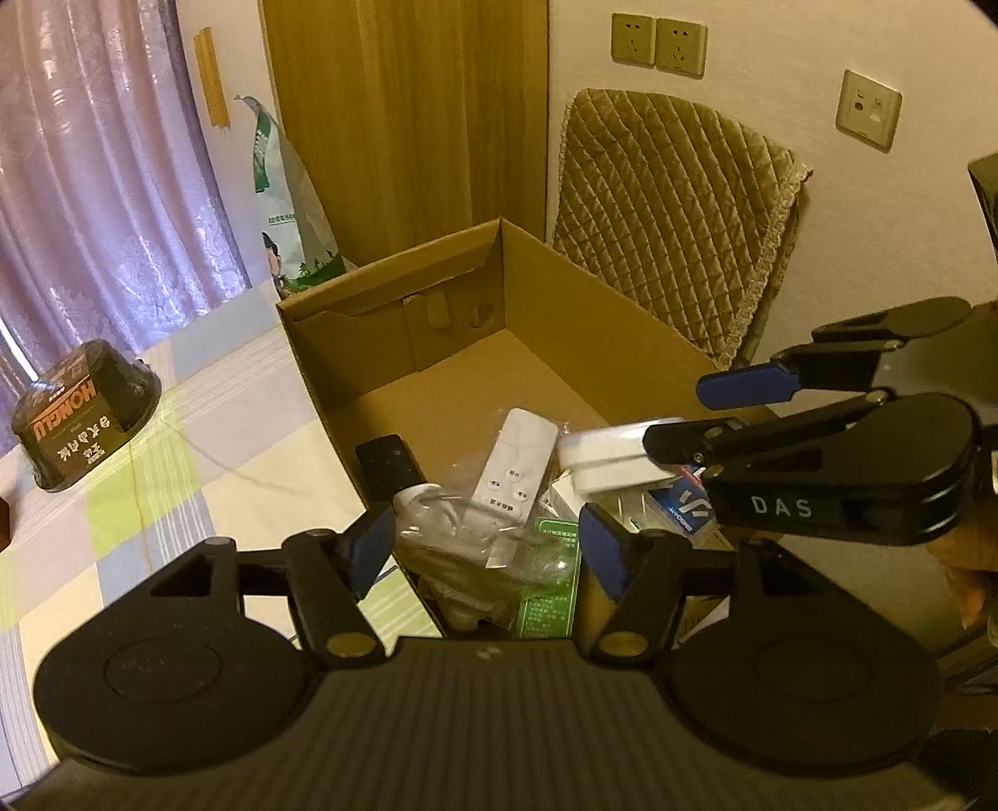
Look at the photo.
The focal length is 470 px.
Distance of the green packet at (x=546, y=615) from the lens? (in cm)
23.2 cm
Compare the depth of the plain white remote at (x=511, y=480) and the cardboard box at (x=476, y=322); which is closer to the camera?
The plain white remote
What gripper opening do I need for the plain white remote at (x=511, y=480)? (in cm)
3.9 cm
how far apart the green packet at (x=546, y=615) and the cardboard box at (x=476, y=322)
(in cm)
29.5 cm
